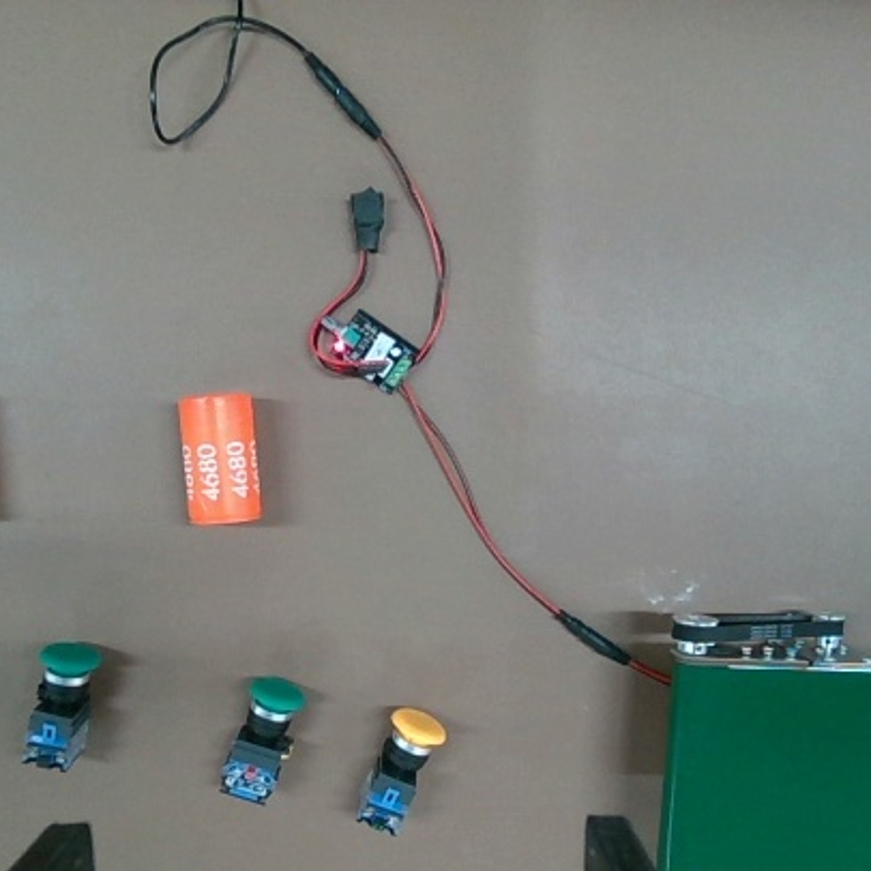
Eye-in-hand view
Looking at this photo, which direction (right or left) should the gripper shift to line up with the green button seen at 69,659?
left

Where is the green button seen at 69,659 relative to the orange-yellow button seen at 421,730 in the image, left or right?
left

